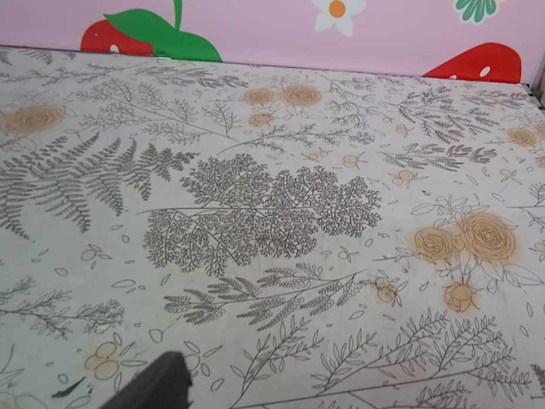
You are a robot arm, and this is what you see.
Prompt: Estimate the camera's range to the surface at [248, 281]. Use metres.
Response: 0.250 metres

Prompt: How distant is the surface at [248, 281] from the surface at [515, 74]? Use metres.
Response: 0.417 metres

Prompt: Would the surface at [483, 318] be more than 0.1 metres from the camera in this shot? Return a boolean.
Response: true

Prompt: Estimate the camera's range to the surface at [436, 338]. Use metres.
Response: 0.213 metres

Prompt: What distance is the surface at [262, 386] from the camera at? Use metres.
Response: 0.209 metres

Prompt: Is the surface at [515, 74] further back in the scene than the surface at [532, 164]? Return a boolean.
Response: true

Prompt: Work out how far the surface at [282, 64] is from the camera's viewpoint. Use metres.
Response: 0.473 metres

